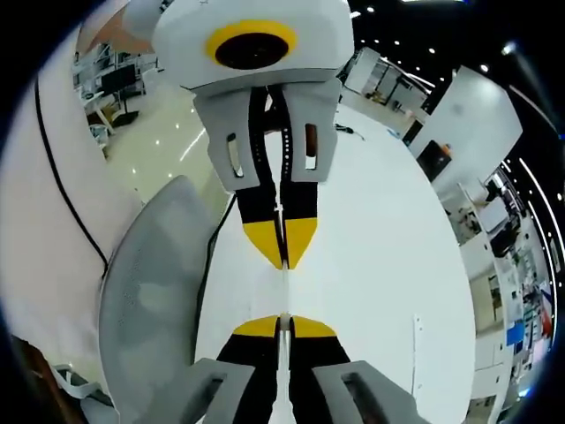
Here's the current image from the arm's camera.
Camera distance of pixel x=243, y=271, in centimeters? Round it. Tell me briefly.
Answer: The distance from the camera to pixel x=243, y=271 is 38 centimeters.
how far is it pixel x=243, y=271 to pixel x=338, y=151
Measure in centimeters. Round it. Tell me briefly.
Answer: The distance from pixel x=243, y=271 to pixel x=338, y=151 is 66 centimeters.
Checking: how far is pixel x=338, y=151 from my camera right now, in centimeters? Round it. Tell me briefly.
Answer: Measured from the camera, pixel x=338, y=151 is 76 centimeters away.
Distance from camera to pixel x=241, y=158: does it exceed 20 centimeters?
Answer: no
